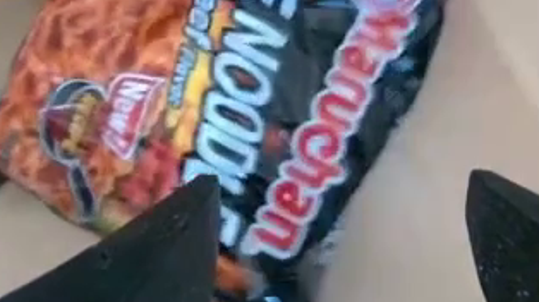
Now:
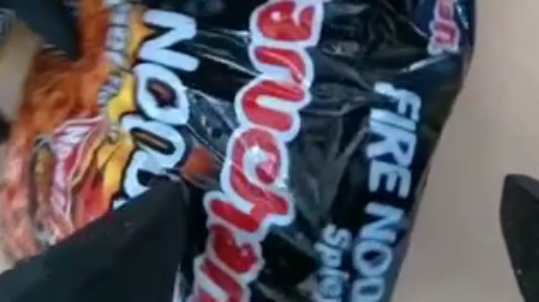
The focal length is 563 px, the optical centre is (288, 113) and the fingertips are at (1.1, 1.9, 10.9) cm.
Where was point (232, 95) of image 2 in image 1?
[308, 96]
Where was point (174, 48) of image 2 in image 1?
[257, 47]
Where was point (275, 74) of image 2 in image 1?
[344, 91]
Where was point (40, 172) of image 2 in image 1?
[83, 112]
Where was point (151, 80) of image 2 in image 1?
[233, 66]
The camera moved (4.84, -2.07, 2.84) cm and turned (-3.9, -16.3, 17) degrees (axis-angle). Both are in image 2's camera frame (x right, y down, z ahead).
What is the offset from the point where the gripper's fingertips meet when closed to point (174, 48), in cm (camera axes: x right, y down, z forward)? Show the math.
Match in image 1: (257, 47)
Lens distortion: small
Without the rotation = (257, 47) rotated by (3.9, 16.3, -17) degrees = (393, -5)
Parallax in x = 393 − 174 = 219 px
Pixels from centre = 393 − 288 = 105 px
Depth = (focal length × move right − pixels from centre × move ahead) / parallax = (563 × 4.84 − 105 × 2.84) / 219 = (2724.92 − 298.2) / 219 = 2426.72 / 219 = 11.1 cm
Right of the camera = (x − centre x) × depth / focal length = (174 − 288) × 11.1 / 563 = -2.2 cm
Down from the camera = (y − centre y) × depth / focal length = (48 − 113) × 11.1 / 563 = -1.3 cm
From the fingertips = (right, down, depth) − fingertips = (-2.2, -1.3, 11.1) − (1.1, 1.9, 10.9) = (-3.3, -3.2, 0.2) cm
If I closed now, would that point be between the fingertips? no
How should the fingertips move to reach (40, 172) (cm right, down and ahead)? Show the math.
Match in image 1: (83, 112)
Lens distortion: small
Without the rotation = (83, 112) rotated by (3.9, 16.3, -17) degrees = (252, 109)
Parallax in x = 252 − 40 = 212 px
Pixels from centre = 252 − 288 = -36 px
Depth = (focal length × move right − pixels from centre × move ahead) / parallax = (563 × 4.84 − (-36) × 2.84) / 212 = (2724.92 − (-102.24)) / 212 = 2827.16 / 212 = 13.3 cm
Right of the camera = (x − centre x) × depth / focal length = (40 − 288) × 13.3 / 563 = -5.9 cm
Down from the camera = (y − centre y) × depth / focal length = (172 − 113) × 13.3 / 563 = 1.4 cm
From the fingertips = (right, down, depth) − fingertips = (-5.9, 1.4, 13.3) − (1.1, 1.9, 10.9) = (-7.0, -0.5, 2.4) cm
If I closed now, would that point be between the fingertips? no
